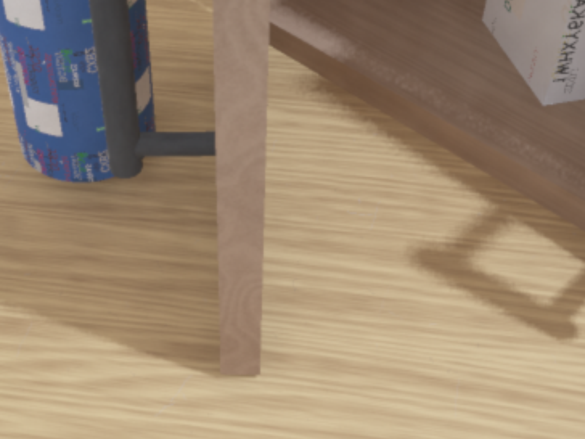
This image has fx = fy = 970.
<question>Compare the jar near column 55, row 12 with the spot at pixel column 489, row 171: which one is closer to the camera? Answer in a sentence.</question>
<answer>Between the spot at pixel column 489, row 171 and the jar near column 55, row 12, the nearer to the camera turns out to be the jar near column 55, row 12.</answer>
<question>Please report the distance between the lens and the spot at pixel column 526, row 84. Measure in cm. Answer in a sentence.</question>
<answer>The depth of the spot at pixel column 526, row 84 is 45.0 cm.</answer>
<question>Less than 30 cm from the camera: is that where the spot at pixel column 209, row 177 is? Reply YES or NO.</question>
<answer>NO</answer>
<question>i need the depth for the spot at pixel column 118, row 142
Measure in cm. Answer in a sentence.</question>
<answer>The spot at pixel column 118, row 142 is at a depth of 29.7 cm.</answer>
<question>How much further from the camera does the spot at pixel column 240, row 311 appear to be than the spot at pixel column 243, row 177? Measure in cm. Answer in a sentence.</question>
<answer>From the viewpoint, the spot at pixel column 240, row 311 is farther than the spot at pixel column 243, row 177 by approximately 4.5 cm.</answer>
